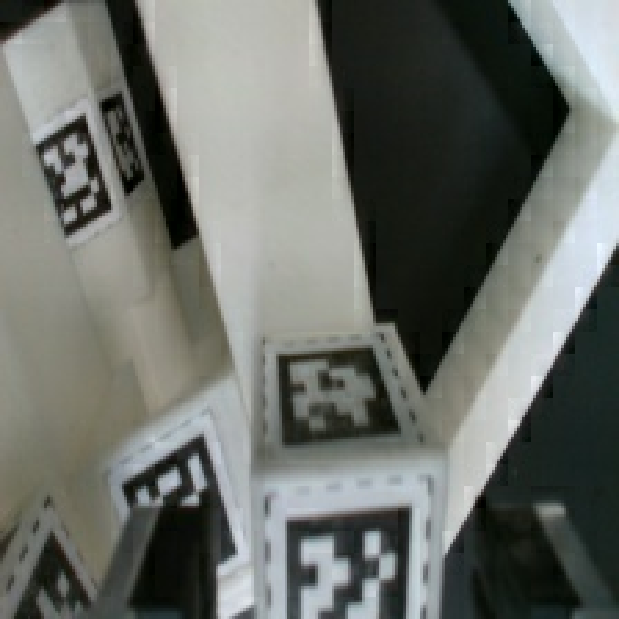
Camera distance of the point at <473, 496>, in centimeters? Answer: 18.9 cm
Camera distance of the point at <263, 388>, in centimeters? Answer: 7.8 cm
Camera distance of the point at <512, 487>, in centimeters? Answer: 22.7 cm
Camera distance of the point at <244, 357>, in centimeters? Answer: 9.2 cm
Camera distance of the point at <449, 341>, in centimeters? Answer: 20.8 cm
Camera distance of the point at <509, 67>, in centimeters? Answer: 18.6 cm
